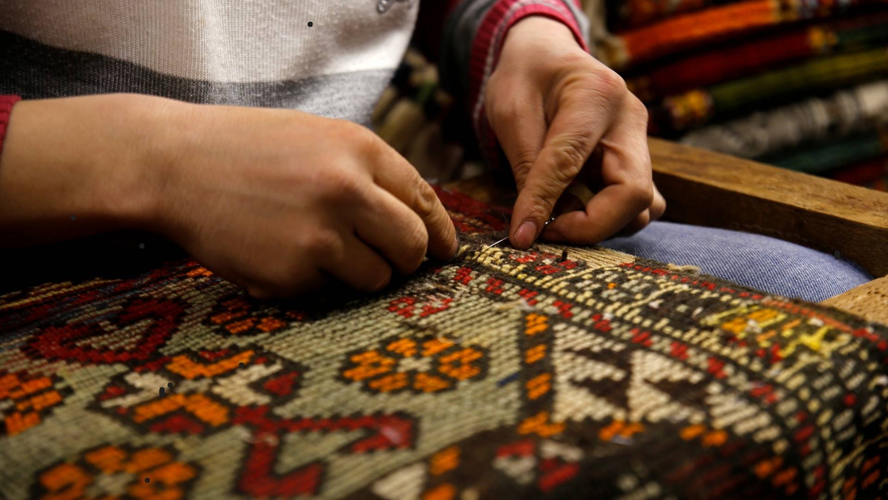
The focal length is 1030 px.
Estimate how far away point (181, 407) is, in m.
0.366
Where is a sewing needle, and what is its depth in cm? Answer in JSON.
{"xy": [507, 237], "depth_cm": 50.0}
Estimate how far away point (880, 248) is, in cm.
51.6
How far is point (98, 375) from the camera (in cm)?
38.6
